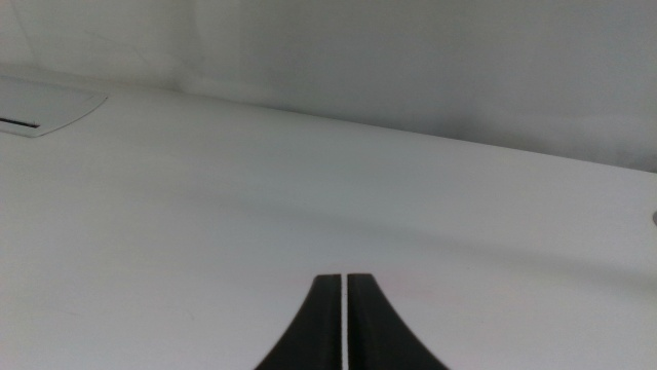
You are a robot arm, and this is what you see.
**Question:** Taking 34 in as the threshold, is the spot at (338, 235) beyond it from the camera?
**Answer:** no

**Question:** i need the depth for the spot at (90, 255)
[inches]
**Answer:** approx. 14.4 in

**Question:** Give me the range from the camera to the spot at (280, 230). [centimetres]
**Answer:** approx. 40.2 cm

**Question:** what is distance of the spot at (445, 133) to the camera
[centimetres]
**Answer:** approx. 57.4 cm

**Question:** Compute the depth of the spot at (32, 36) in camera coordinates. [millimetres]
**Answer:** approx. 627 mm

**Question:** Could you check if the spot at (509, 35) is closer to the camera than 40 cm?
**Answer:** no

